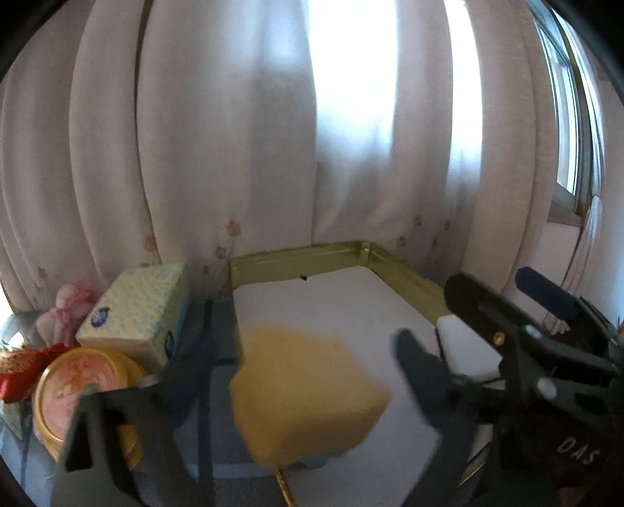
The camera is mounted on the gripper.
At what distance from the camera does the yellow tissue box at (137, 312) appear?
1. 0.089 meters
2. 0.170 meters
2
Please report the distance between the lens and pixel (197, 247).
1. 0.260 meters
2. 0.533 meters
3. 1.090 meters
1
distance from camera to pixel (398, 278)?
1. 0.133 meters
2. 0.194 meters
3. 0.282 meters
3
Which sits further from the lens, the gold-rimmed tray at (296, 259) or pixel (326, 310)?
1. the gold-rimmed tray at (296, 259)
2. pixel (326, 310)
1
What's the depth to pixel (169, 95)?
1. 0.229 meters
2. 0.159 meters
2
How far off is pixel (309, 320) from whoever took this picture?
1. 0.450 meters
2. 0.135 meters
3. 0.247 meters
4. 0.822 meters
3
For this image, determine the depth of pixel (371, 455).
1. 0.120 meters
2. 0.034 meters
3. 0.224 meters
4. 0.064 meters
1
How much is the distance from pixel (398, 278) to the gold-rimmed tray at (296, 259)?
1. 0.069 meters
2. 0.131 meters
2
